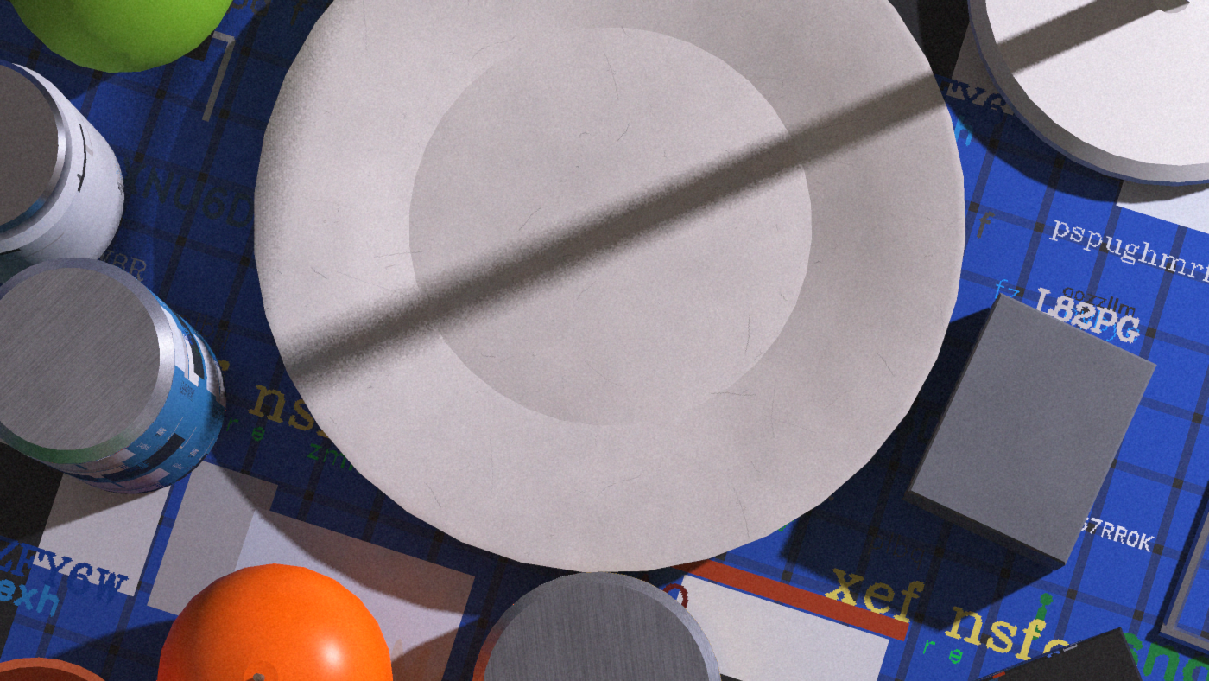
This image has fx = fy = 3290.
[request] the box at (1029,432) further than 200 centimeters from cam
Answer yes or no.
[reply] no
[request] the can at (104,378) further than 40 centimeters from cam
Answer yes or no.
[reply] yes
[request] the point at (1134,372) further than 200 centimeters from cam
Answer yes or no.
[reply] no
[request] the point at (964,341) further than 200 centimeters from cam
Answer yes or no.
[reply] no
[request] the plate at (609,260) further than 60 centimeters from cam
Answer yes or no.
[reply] yes
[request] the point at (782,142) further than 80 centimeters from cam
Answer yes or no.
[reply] yes
